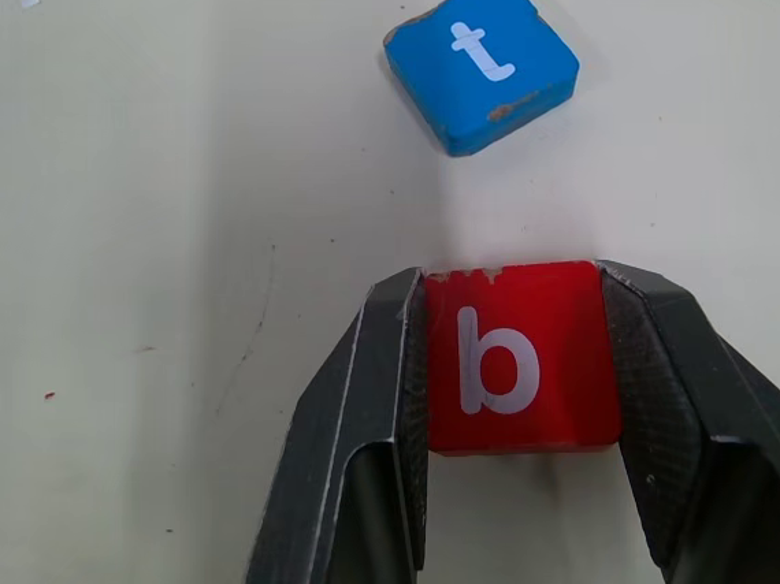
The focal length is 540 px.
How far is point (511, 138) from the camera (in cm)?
12.3
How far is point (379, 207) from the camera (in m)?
0.122
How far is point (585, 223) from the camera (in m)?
0.115
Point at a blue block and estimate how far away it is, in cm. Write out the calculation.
Location: (482, 64)
Opposite edges: (416, 102), (546, 24)
Size in pixels = √((546 − 416)² + (102 − 24)²) = 152 px
Actual size ≈ 3.4 cm
Distance from the camera = focal length × actual size / size in pixels = 540 × 3.4 / 152 = 12.1 cm
